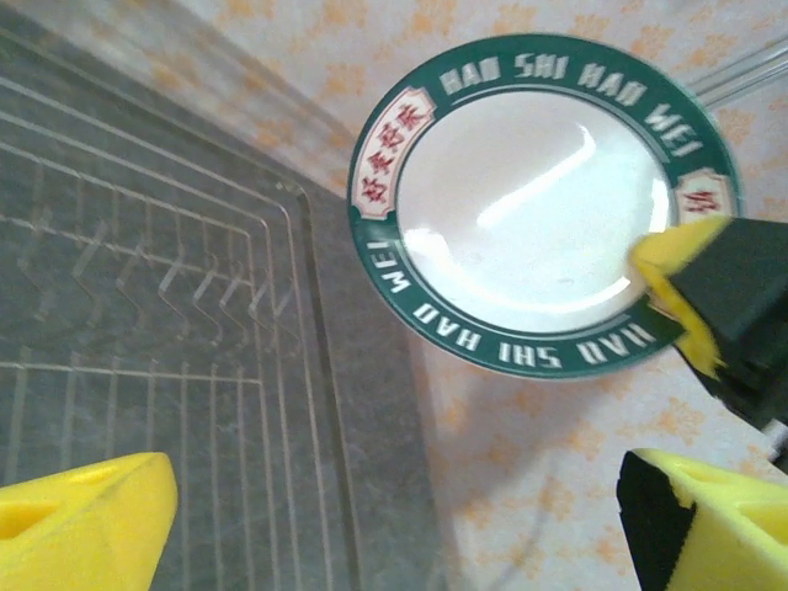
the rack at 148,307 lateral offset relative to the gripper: Left 0.226 m.
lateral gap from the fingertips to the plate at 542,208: Right 0.074 m.
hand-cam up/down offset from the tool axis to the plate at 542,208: Up 0.006 m.
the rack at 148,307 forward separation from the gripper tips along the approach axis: 0.322 m.
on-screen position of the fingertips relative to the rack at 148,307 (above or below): Below.
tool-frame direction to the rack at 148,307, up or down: Down.
